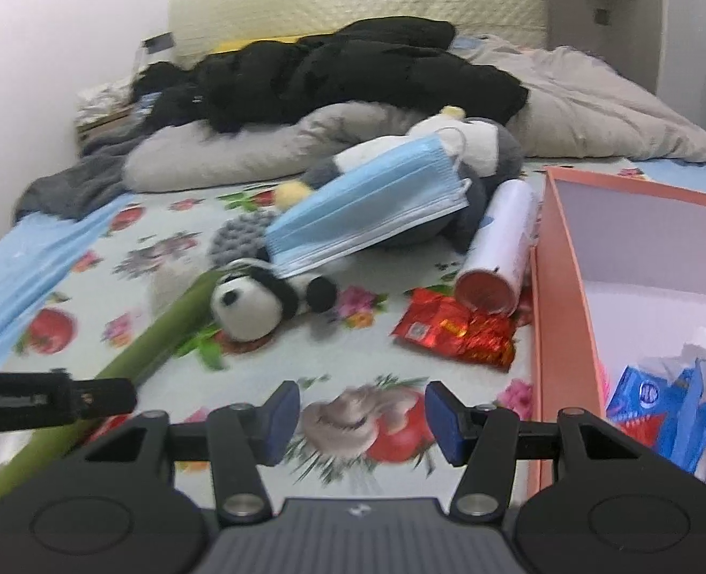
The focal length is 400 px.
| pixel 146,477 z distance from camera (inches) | 2.5 |
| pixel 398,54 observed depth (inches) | 21.7 |
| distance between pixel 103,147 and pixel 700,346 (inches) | 46.6 |
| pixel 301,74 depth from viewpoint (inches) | 24.6 |
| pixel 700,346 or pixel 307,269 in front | pixel 700,346 |
